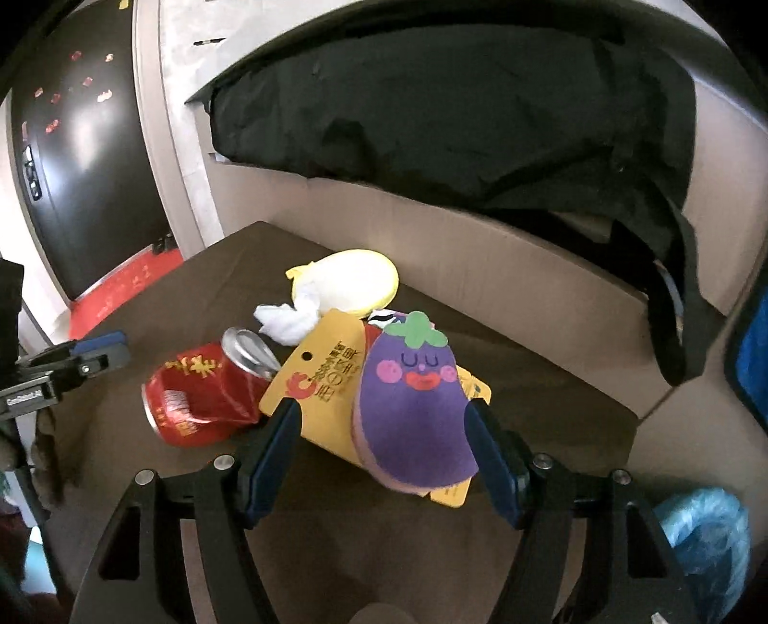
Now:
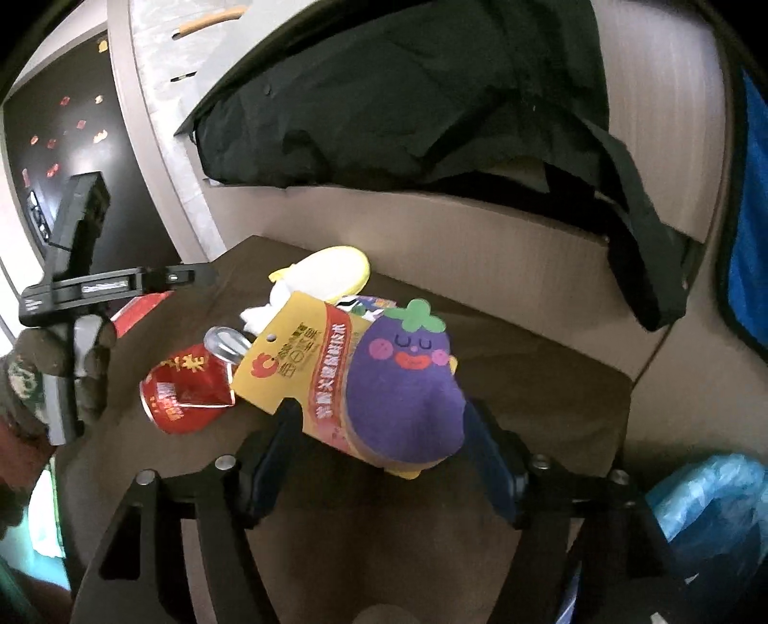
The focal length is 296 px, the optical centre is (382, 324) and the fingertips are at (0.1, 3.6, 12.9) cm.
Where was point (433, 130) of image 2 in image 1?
[510, 160]
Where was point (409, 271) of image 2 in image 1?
[441, 289]
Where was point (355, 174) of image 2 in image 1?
[408, 183]
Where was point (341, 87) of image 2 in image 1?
[413, 88]
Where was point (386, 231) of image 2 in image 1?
[421, 243]
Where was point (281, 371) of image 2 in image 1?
[318, 393]
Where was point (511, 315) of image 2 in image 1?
[540, 348]
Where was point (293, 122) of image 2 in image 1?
[344, 111]
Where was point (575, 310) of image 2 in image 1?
[602, 353]
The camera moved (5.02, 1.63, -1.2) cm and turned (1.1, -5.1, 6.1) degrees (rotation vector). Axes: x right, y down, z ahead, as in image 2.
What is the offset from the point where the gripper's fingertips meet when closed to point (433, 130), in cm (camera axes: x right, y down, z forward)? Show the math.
Match in image 1: (510, 160)
Lens distortion: too large to triangulate
Estimated depth: about 16.1 cm
Right of the camera: about 3.4 cm
Down from the camera: about -12.7 cm
Offset = (right, down, depth) - fingertips = (3.4, -12.7, 16.1) - (0.1, 3.6, 12.9) = (3.3, -16.3, 3.2) cm
Would closing now pinch that exact spot? no
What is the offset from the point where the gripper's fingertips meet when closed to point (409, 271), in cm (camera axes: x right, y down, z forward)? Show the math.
Match in image 1: (441, 289)
Lens distortion: small
With the camera's turn undone = (441, 289) rotated by (-1.1, 5.1, -6.1) degrees = (465, 286)
Disparity in x = 465 - 409 = 56 px
Pixels from centre = 465 - 382 = 83 px
Depth = (focal length * move right - pixels from centre * move ahead) / disparity = (296 * 5.02 - 83 * (-1.2)) / 56 = (1485.92 - (-99.6)) / 56 = 1585.52 / 56 = 28.3 cm
Right of the camera: about 2.7 cm
Down from the camera: about -5.2 cm
Offset = (right, down, depth) - fingertips = (2.7, -5.2, 28.3) - (0.1, 3.6, 12.9) = (2.6, -8.8, 15.4) cm
Would closing now pinch that exact spot? no
